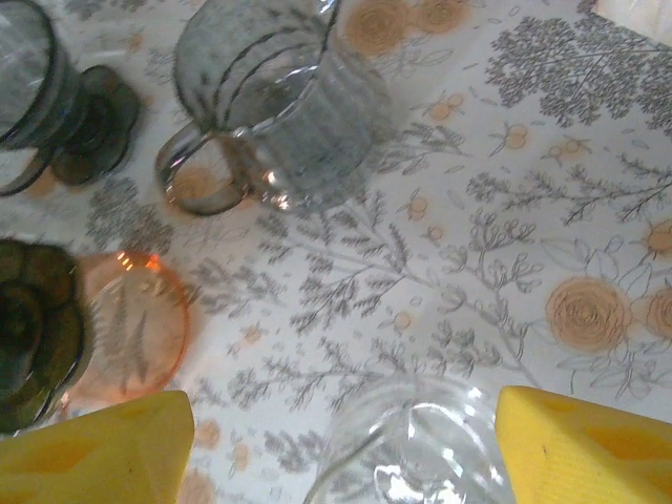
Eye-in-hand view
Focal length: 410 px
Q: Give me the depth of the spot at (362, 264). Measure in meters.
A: It's roughly 0.251 m from the lens.
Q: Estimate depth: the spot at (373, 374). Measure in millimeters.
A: Close to 240 mm.
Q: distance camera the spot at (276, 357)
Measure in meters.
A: The spot at (276, 357) sits about 0.257 m away.
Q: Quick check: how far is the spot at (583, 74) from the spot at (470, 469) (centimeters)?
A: About 23.0 cm.
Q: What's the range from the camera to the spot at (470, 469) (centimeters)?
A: Around 21.8 cm.
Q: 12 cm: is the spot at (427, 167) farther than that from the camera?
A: yes
